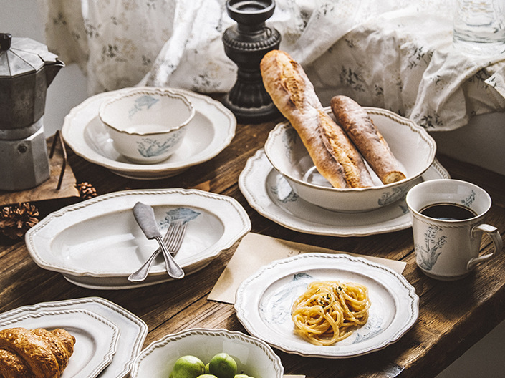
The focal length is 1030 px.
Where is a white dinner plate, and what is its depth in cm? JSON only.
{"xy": [122, 242], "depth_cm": 133.6}
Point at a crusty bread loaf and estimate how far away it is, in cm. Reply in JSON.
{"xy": [313, 122], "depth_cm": 140.1}
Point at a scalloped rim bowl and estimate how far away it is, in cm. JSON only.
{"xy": [353, 198], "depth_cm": 132.3}
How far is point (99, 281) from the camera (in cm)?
125.0
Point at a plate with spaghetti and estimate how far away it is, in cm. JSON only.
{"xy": [327, 305], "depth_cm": 117.9}
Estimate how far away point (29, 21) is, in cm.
189.7
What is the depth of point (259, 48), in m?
1.519
